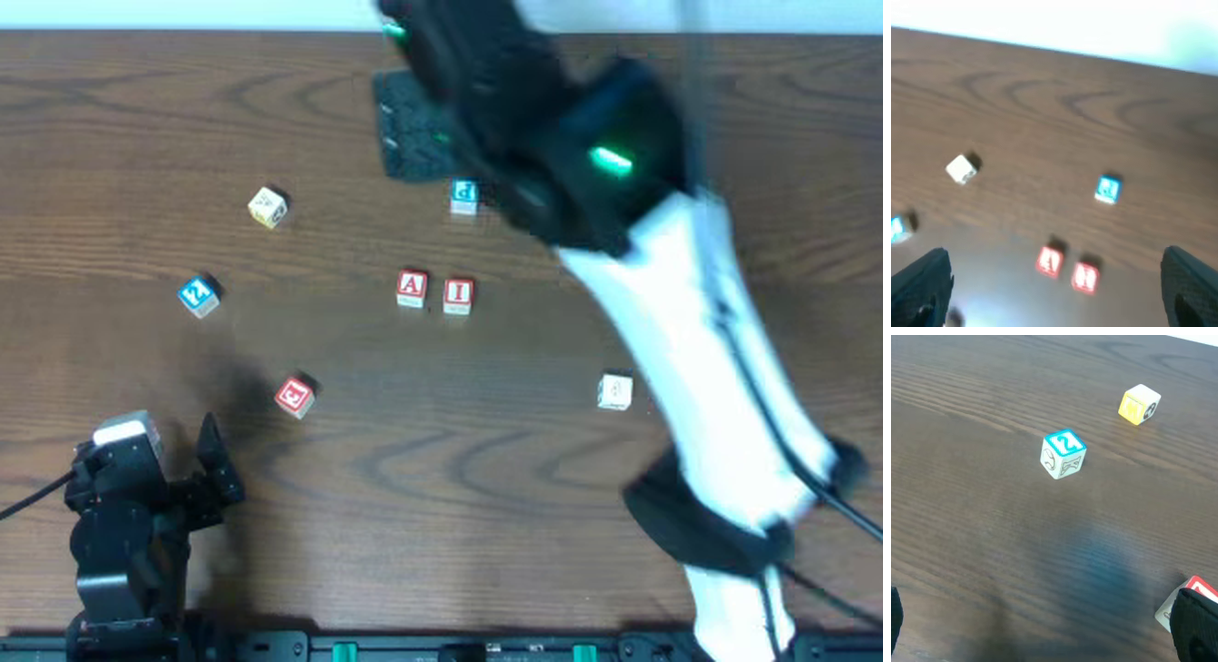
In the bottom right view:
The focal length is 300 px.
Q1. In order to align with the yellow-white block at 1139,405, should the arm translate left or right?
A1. Right.

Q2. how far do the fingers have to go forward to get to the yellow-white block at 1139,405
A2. 26.8 centimetres.

